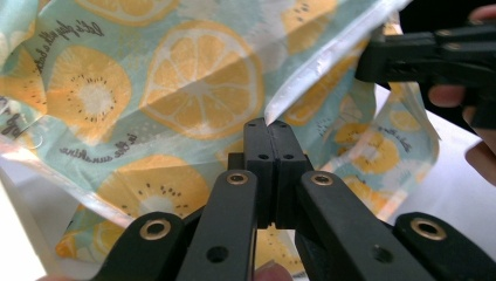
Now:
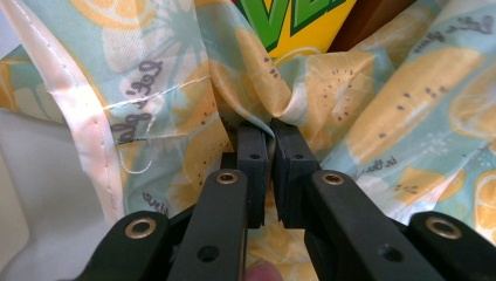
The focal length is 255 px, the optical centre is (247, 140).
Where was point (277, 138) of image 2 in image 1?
on the gripper
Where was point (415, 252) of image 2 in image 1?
on the gripper
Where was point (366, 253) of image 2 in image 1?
on the gripper
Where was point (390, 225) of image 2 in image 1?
on the gripper
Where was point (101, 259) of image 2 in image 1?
on the gripper
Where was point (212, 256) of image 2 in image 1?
on the gripper
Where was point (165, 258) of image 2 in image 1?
on the gripper
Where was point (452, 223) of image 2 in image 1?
on the gripper
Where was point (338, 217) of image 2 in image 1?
on the gripper
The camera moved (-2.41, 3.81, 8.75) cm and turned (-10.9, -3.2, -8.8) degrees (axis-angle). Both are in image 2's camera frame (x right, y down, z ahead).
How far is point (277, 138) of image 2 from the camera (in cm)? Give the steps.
Match in image 1: it moves with the camera, so can't triangulate
Estimated depth ≈ 9.5 cm
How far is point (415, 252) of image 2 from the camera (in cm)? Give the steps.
Match in image 1: it moves with the camera, so can't triangulate
Estimated depth ≈ 5.0 cm
